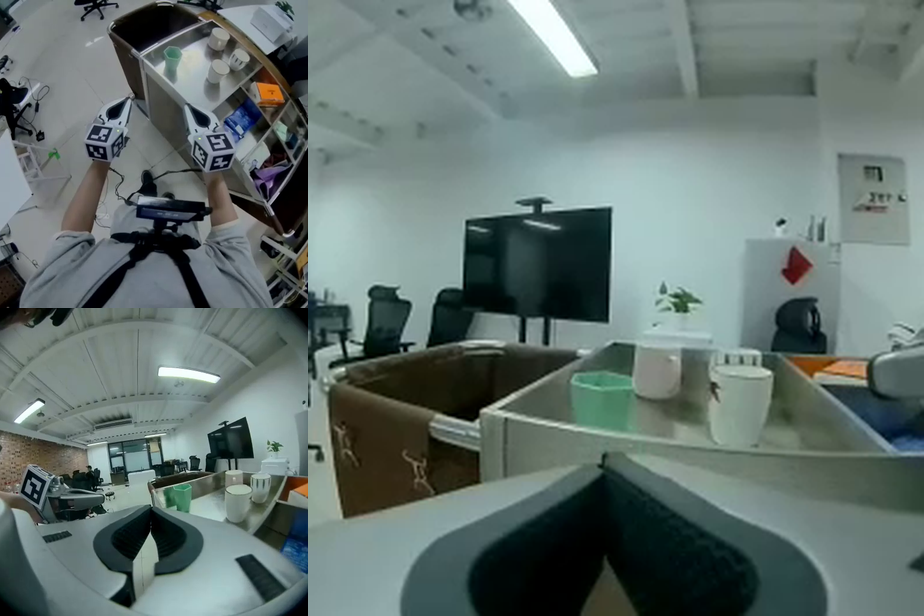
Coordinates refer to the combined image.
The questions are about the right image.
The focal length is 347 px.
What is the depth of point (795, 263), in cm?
169.6
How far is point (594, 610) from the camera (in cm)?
25.5
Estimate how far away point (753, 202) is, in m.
2.29
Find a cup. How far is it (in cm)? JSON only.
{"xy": [603, 397], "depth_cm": 33.2}
